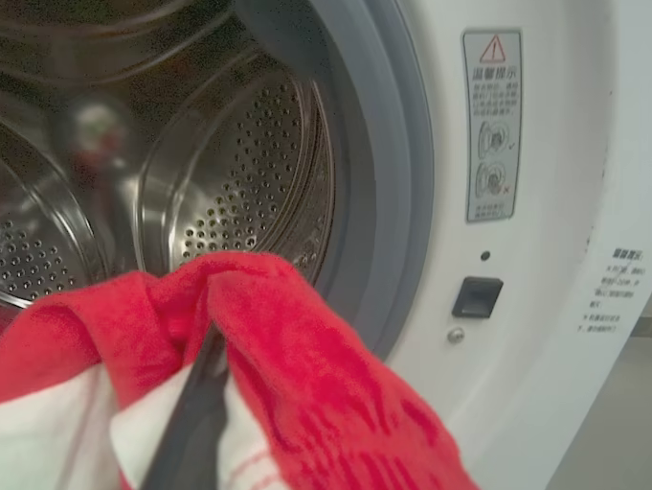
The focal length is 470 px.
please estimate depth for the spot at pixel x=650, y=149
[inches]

about 8.2 in

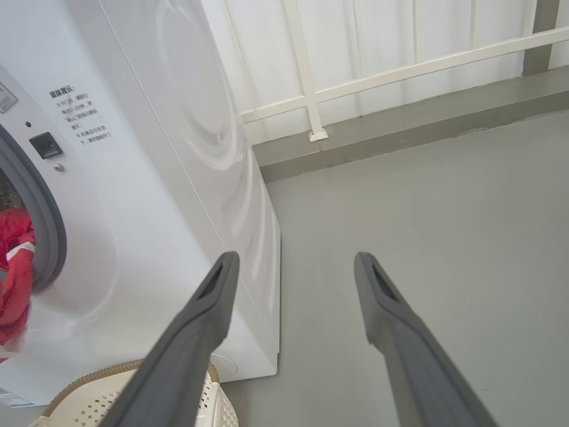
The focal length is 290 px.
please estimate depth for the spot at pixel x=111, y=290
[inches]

about 14.1 in

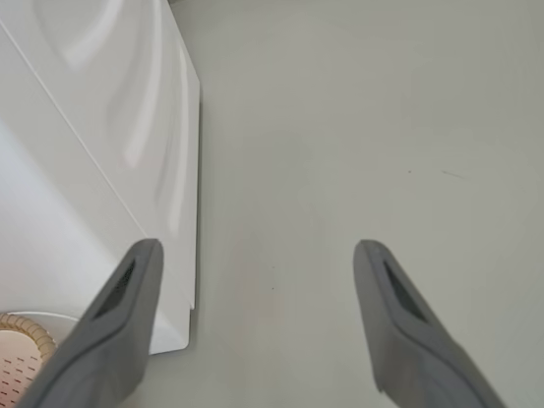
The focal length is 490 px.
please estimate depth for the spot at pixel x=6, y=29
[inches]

about 9.8 in

